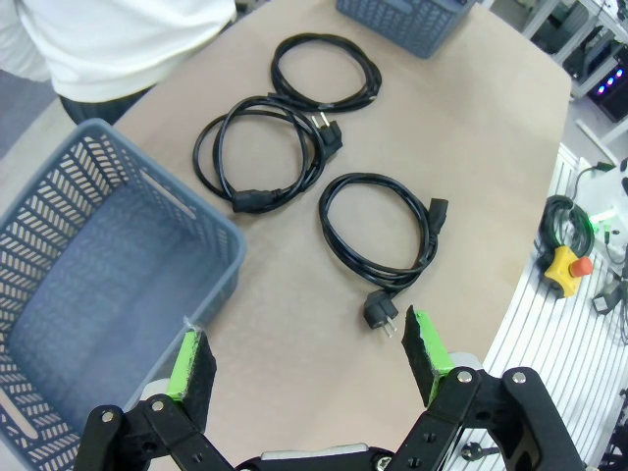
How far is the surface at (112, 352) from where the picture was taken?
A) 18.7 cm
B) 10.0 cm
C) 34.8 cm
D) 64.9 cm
C) 34.8 cm
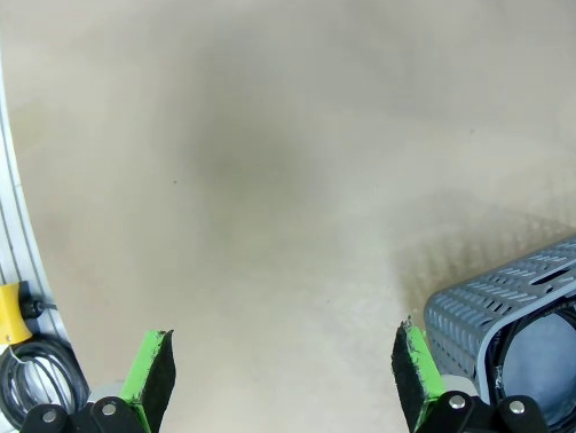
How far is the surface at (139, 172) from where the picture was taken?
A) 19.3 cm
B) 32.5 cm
B) 32.5 cm
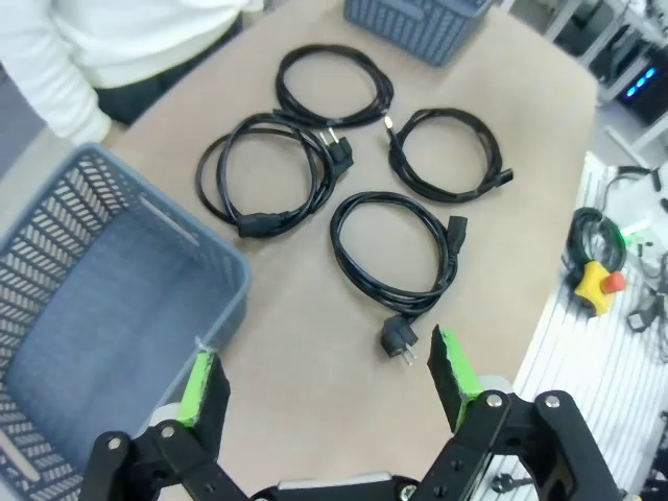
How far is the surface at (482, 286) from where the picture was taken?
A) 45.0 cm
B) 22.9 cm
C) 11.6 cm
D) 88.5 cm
A) 45.0 cm
